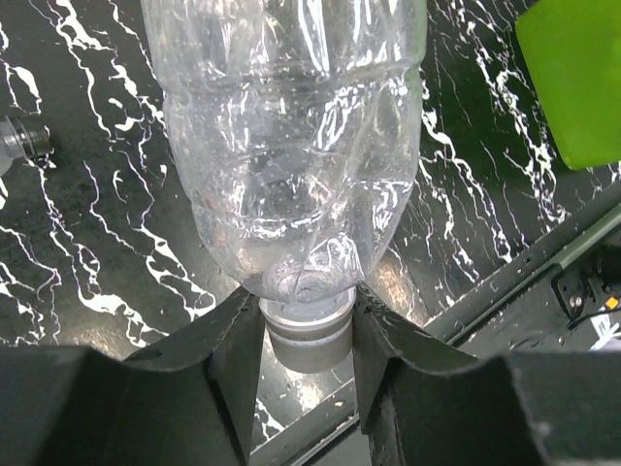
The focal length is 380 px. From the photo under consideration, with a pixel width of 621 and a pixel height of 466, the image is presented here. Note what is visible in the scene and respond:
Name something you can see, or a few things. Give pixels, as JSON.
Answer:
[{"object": "crumpled clear bottle", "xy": [292, 146]}]

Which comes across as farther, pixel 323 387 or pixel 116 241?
pixel 323 387

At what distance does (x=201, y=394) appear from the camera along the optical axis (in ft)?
0.205

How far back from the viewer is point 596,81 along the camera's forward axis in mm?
448

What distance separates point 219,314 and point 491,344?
1.383ft

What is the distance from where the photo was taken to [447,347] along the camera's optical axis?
0.081m

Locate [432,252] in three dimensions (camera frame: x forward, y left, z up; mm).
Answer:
(423, -135, -18)

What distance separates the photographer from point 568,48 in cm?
46.2

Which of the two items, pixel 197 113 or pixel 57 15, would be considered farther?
pixel 57 15

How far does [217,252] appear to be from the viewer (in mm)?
104

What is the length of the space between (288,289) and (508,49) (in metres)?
0.555

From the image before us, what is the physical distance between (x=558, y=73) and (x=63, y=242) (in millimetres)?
588

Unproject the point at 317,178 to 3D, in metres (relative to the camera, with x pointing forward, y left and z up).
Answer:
(0.090, -0.001, 0.014)

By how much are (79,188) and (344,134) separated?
0.294 m

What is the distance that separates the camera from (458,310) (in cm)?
42.9

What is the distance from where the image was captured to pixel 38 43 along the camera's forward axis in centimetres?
30.5

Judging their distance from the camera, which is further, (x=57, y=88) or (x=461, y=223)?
(x=461, y=223)

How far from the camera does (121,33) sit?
0.330 m
